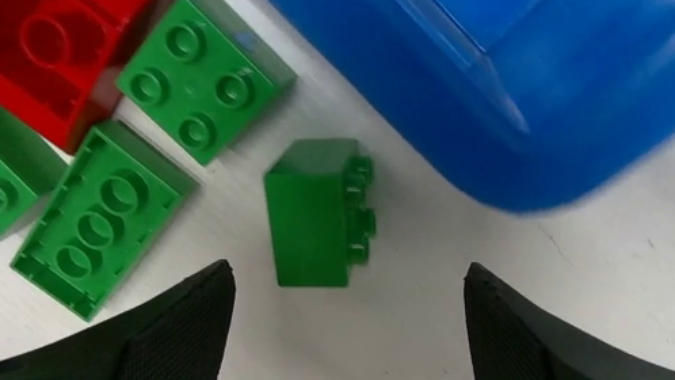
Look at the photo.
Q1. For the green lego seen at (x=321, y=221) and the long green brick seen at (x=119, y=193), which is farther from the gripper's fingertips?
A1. the long green brick

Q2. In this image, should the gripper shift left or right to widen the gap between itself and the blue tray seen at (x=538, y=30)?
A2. left

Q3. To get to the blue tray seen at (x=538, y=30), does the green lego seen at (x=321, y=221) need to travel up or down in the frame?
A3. up

